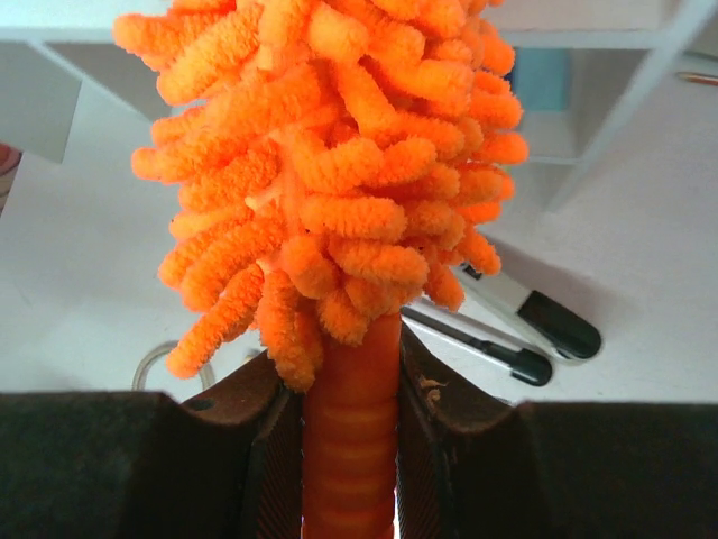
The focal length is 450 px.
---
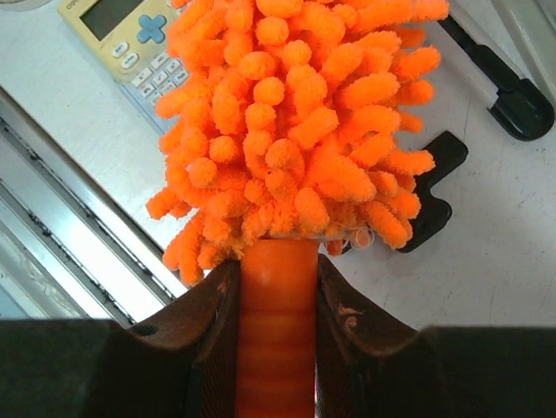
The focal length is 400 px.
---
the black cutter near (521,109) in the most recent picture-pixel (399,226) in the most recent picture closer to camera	pixel (399,226) in the most recent picture
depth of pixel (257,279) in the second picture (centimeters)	11.6
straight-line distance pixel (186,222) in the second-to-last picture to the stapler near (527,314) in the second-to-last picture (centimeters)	30.3
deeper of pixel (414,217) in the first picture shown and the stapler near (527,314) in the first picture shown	stapler near (527,314) in the first picture shown
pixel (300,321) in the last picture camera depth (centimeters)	11.3
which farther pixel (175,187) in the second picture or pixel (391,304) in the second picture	pixel (391,304) in the second picture
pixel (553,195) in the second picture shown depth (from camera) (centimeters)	23.4
